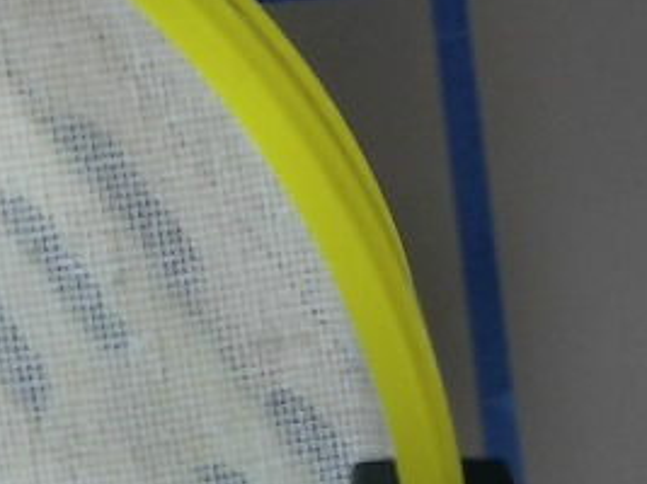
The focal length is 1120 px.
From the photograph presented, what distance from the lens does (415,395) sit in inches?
5.03

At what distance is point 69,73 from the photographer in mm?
152

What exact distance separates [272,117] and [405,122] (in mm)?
195

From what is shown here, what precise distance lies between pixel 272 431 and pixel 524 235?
16.2 cm

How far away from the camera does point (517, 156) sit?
306 millimetres

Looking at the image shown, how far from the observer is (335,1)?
311mm

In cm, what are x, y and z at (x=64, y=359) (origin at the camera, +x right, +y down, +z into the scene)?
(-3.7, 1.7, 16.6)

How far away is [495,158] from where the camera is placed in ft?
1.009

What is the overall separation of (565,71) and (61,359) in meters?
0.184

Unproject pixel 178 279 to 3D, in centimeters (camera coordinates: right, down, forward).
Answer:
(-2.0, 0.5, 15.9)

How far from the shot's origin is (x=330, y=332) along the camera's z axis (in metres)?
0.156

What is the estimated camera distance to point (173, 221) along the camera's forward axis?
0.515 ft

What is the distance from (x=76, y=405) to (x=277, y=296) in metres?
0.035

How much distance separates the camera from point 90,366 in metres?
0.165

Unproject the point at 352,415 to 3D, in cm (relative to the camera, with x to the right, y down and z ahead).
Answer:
(0.4, 2.4, 15.9)

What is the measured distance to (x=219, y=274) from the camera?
0.157 metres
